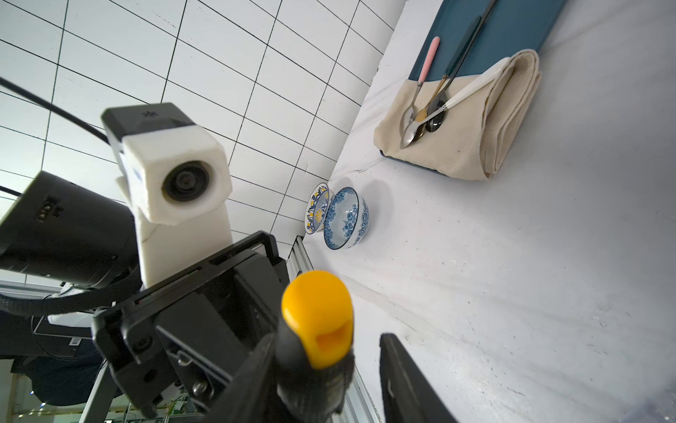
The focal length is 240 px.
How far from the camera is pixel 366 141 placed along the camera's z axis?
590mm

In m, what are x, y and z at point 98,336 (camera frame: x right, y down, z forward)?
(-0.094, 0.047, 0.096)

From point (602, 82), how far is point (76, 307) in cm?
43.8

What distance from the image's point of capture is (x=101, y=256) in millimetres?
135

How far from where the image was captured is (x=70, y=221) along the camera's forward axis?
0.404ft

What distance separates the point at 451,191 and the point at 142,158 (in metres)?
0.344

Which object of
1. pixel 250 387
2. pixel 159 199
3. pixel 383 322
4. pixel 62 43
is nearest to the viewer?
pixel 250 387

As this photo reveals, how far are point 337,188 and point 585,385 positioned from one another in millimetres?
537

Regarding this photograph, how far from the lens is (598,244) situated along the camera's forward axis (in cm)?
19.6

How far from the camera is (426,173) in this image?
38.3 cm

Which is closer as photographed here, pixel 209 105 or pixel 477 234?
pixel 477 234

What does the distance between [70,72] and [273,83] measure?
0.401m

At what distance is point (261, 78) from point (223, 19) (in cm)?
12.7

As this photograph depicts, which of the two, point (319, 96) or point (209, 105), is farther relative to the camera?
point (319, 96)

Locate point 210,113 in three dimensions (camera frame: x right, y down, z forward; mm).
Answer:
(-292, -225, 582)

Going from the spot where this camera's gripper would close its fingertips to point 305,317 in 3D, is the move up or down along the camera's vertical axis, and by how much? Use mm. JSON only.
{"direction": "up", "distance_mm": 21}

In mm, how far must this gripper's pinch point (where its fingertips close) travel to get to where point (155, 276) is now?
92

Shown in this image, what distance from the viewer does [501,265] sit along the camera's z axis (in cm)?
25.3

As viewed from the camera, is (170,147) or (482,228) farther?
(482,228)

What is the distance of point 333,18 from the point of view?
1.938 feet

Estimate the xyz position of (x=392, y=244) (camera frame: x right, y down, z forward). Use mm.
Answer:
(107, 52, 404)

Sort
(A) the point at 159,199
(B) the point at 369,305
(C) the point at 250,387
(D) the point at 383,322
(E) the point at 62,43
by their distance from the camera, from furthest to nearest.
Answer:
(E) the point at 62,43 > (B) the point at 369,305 > (D) the point at 383,322 > (A) the point at 159,199 > (C) the point at 250,387

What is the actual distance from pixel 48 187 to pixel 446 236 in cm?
36.3

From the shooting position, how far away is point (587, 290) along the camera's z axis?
0.636ft

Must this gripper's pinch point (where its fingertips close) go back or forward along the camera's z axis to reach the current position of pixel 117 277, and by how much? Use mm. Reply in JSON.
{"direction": "forward", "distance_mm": 52}

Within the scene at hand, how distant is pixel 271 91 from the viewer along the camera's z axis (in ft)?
1.989

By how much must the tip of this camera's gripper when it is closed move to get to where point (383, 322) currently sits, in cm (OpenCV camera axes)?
(8.5, 11.0, 27.5)
